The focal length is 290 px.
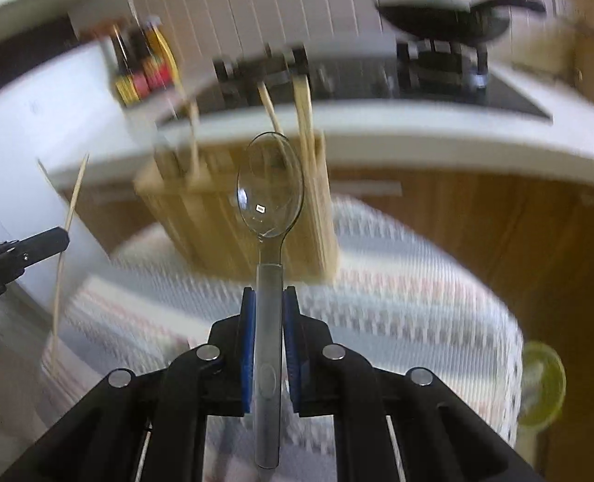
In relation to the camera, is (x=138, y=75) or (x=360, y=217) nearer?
(x=360, y=217)

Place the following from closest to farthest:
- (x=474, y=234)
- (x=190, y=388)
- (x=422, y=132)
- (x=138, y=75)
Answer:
(x=190, y=388)
(x=422, y=132)
(x=474, y=234)
(x=138, y=75)

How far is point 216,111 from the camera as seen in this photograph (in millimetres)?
458

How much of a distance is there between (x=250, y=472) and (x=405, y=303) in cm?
22.4

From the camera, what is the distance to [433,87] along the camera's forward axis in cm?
40.7

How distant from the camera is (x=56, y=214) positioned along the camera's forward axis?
0.541 meters

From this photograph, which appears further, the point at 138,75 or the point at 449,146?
the point at 138,75

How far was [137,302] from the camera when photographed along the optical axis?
1.114 ft

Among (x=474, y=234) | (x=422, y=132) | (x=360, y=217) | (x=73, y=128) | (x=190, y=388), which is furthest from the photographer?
(x=73, y=128)

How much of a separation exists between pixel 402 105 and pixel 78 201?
28.86 inches

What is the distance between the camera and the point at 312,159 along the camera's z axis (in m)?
0.221

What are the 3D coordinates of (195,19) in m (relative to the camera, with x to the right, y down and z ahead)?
(-0.319, -0.740, 0.691)

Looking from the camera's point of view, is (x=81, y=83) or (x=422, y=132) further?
(x=81, y=83)

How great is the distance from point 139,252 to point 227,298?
196mm

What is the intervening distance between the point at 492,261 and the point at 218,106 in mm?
612

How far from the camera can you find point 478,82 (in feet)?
1.364

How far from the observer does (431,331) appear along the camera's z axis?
251 mm

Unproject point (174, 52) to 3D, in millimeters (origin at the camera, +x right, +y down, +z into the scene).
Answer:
(-422, -675, 785)

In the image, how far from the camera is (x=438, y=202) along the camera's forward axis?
15.75 inches

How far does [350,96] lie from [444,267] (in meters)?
0.295

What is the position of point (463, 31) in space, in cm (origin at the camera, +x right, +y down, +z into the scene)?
(30.7, -36.1, 33.6)

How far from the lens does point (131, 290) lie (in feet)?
1.167

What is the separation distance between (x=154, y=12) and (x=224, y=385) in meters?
1.130
